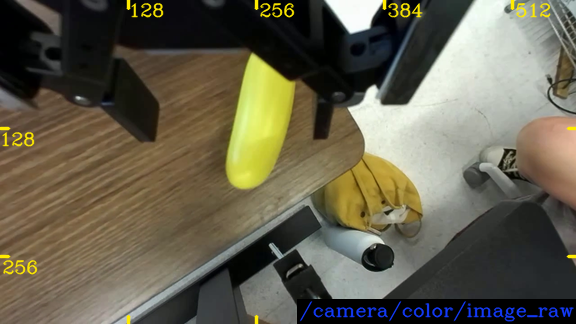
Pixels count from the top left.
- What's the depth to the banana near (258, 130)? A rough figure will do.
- 0.16 m
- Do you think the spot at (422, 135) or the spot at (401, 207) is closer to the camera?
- the spot at (401, 207)
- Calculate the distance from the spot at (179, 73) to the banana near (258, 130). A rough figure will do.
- 0.06 m
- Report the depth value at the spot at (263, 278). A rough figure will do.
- 0.84 m
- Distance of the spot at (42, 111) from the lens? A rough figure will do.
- 0.18 m
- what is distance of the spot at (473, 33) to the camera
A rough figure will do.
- 1.05 m
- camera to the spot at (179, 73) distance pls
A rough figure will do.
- 0.19 m
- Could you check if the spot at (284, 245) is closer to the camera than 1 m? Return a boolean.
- true
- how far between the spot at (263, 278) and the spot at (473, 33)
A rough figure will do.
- 0.99 m
